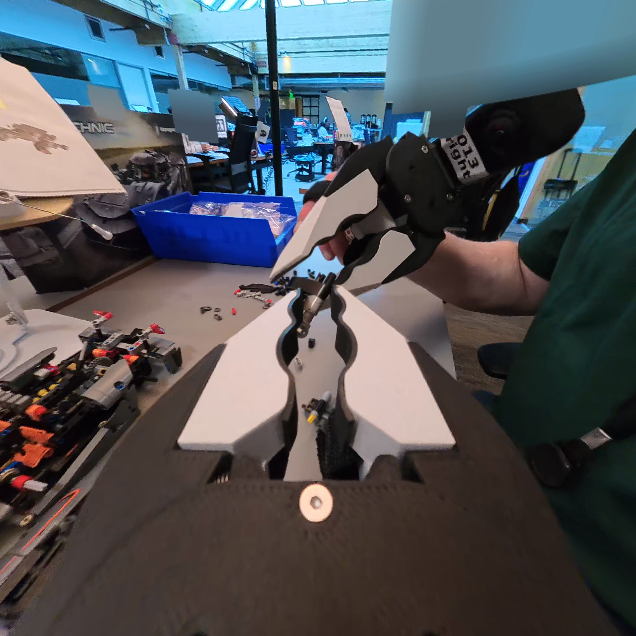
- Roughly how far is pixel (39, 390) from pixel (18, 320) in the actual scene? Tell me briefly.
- About 180 mm.
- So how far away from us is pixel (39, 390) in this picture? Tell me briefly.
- Roughly 247 mm from the viewpoint.
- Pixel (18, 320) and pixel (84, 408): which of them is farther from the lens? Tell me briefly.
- It would be pixel (18, 320).
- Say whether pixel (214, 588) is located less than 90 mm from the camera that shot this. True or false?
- True
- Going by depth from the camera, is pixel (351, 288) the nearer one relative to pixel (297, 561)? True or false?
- False
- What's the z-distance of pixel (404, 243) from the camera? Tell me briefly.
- 199 mm.
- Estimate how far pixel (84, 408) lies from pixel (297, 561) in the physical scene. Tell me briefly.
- Estimated: 290 mm.
